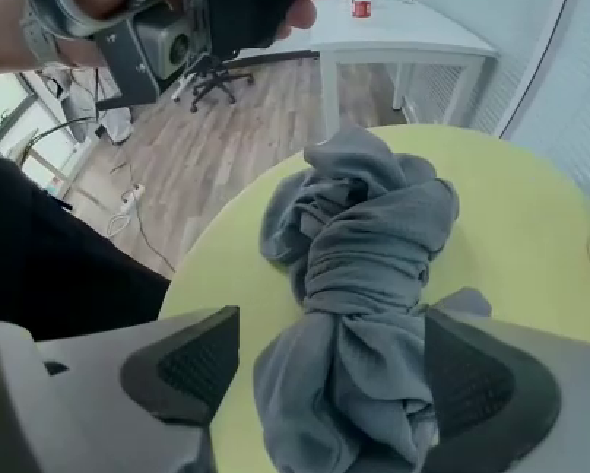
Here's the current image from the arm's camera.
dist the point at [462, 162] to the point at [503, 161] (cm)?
I'd say 8.5 centimetres.
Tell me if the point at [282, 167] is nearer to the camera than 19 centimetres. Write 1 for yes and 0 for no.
0
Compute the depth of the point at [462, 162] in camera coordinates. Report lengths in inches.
Roughly 10.8 inches from the viewpoint.
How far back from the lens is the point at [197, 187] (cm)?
That's 130.8 centimetres.
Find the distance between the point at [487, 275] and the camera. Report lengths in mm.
Looks like 212 millimetres.
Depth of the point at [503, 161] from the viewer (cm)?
It's roughly 25.8 centimetres from the lens.
